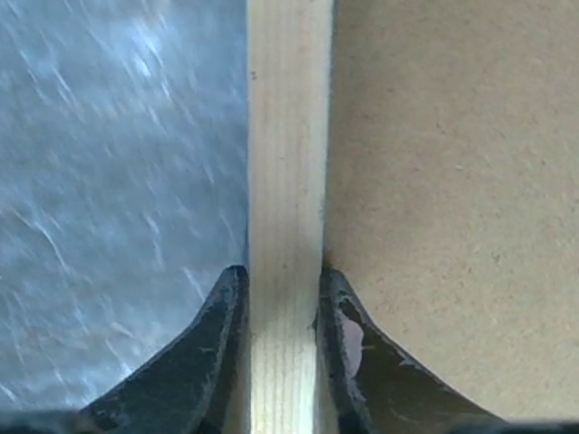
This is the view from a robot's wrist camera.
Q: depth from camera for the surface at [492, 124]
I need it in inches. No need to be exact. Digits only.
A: 6
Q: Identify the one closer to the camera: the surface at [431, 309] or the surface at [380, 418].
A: surface at [380, 418]
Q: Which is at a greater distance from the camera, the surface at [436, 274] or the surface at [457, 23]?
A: surface at [436, 274]
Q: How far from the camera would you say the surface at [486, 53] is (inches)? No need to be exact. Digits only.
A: 5
